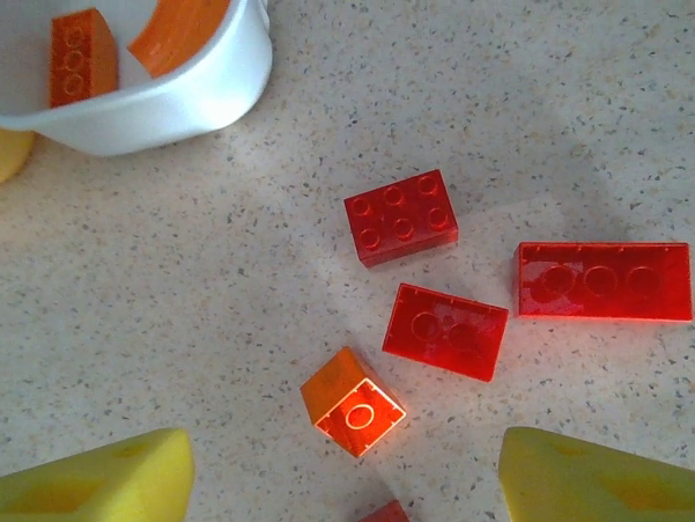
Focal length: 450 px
Between the red block at pixel (401, 219) and the chunky red plastic lego brick at pixel (589, 280), which has the smaller pixel column number, counting from the image's left edge: the red block at pixel (401, 219) or the chunky red plastic lego brick at pixel (589, 280)?
1) the chunky red plastic lego brick
2) the red block
2)
To increase the gap between the orange brick at pixel (83, 45) and the chunky red plastic lego brick at pixel (589, 280) by moving only the orange brick at pixel (83, 45), do I sweep it left or right in the image?
1) left
2) right
1)
If the image is turned a quarter turn clockwise, does the orange brick at pixel (83, 45) end up higher or lower than the red block at pixel (401, 219)?
1) higher
2) lower
1)
